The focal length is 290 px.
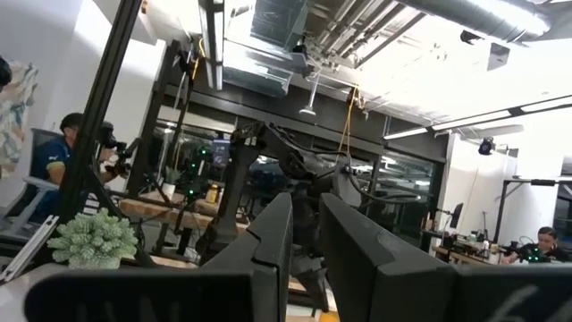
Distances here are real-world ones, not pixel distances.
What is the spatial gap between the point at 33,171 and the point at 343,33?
10.185 feet

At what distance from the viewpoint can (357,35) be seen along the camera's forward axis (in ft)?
10.31

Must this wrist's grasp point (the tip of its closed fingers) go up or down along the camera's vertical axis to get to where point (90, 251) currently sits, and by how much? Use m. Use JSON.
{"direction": "down", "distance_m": 0.166}

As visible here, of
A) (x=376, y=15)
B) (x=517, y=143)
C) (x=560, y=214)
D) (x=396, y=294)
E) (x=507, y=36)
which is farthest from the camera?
(x=517, y=143)

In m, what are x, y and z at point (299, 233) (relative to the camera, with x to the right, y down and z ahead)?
(0.028, 0.128, 0.511)

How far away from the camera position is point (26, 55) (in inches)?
125.14

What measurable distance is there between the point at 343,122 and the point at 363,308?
488.1 centimetres

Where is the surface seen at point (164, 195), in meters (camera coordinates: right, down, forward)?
(-0.849, 0.254, 2.070)

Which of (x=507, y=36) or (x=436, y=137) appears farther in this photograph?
(x=436, y=137)

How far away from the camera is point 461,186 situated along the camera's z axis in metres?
4.48

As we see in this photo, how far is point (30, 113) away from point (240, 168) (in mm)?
3703

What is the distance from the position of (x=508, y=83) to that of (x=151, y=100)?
14.106ft

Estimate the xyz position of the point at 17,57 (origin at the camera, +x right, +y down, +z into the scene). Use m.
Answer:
(-2.907, -1.112, 3.149)

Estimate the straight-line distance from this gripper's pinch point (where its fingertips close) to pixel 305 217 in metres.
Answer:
0.41

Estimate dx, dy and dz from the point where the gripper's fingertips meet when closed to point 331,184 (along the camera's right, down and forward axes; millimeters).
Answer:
(65, 21, 359)

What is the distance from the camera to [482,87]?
3.40 m

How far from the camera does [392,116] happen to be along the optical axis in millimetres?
4843

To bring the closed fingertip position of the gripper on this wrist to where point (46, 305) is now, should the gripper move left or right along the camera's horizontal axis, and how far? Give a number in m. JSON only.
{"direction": "left", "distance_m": 0.039}

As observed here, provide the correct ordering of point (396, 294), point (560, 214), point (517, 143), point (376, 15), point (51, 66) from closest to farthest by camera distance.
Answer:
point (396, 294), point (376, 15), point (51, 66), point (560, 214), point (517, 143)

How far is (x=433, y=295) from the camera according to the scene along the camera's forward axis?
0.133 ft

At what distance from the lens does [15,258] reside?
1.962 feet

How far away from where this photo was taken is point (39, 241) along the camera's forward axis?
2.061 feet

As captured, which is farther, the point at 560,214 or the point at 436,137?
the point at 436,137

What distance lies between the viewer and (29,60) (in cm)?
319.1

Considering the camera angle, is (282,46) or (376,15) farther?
(282,46)

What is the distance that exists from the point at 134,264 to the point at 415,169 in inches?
188.78

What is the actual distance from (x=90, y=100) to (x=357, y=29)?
2.97 m
